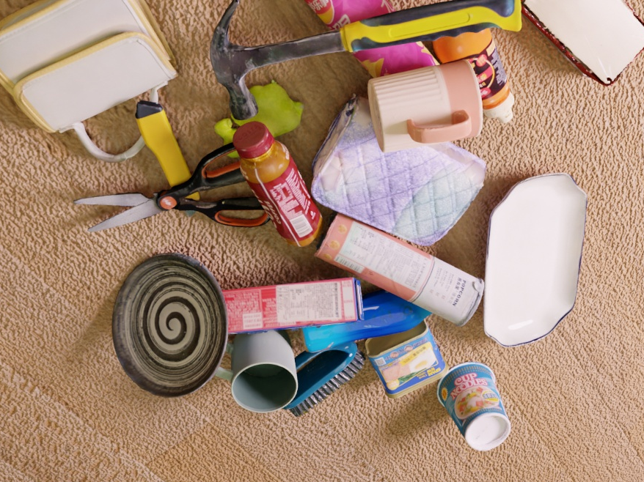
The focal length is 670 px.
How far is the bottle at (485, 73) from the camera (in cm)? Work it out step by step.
Edges: (471, 32), (503, 123)
Actual span ≈ 11.5 cm
Span in the image = sqrt((503 - 471)^2 + (123 - 32)^2) = 96 px
Distance from the camera = focal length * actual span / span in the image = 670 * 11.5 / 96 = 80.3 cm
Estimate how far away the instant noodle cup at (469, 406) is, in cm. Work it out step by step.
Edges: (453, 367), (502, 442)
Actual span ≈ 13.7 cm
Span in the image = sqrt((502 - 453)^2 + (442 - 367)^2) = 90 px
Distance from the camera = focal length * actual span / span in the image = 670 * 13.7 / 90 = 102.0 cm
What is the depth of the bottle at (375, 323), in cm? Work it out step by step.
Edges: (304, 341), (430, 311)
Actual span ≈ 17.7 cm
Span in the image = sqrt((430 - 304)^2 + (341 - 311)^2) = 130 px
Distance from the camera = focal length * actual span / span in the image = 670 * 17.7 / 130 = 91.2 cm
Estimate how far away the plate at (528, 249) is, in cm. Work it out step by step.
Edges: (541, 175), (526, 343)
Actual span ≈ 23.7 cm
Span in the image = sqrt((541 - 526)^2 + (343 - 175)^2) = 169 px
Distance from the camera = focal length * actual span / span in the image = 670 * 23.7 / 169 = 94.0 cm
